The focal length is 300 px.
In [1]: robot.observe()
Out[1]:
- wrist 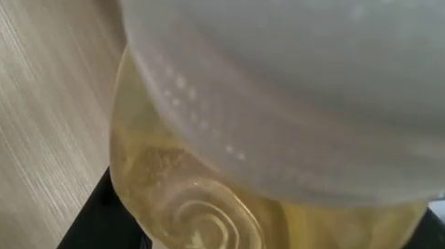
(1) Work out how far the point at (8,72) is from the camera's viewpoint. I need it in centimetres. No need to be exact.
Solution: 37
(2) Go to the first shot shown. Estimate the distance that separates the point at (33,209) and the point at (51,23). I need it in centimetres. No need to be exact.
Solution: 26
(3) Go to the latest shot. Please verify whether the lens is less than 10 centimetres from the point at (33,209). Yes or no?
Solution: no
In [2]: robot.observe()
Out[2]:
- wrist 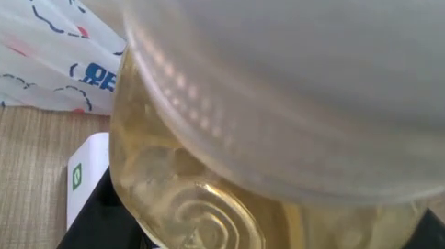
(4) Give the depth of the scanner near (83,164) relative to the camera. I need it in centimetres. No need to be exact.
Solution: 22
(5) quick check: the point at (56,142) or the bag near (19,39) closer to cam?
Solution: bag near (19,39)
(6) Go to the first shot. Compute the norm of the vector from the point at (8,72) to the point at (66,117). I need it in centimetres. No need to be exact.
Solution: 9
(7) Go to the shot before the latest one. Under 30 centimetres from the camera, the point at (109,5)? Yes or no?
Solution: no
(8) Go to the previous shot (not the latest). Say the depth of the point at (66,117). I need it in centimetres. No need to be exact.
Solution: 40
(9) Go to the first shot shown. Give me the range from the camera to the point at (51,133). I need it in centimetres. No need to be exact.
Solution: 38
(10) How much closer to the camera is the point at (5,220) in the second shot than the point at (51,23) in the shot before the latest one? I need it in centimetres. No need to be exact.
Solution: 23
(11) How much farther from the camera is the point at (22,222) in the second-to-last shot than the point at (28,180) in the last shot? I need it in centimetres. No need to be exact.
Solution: 11
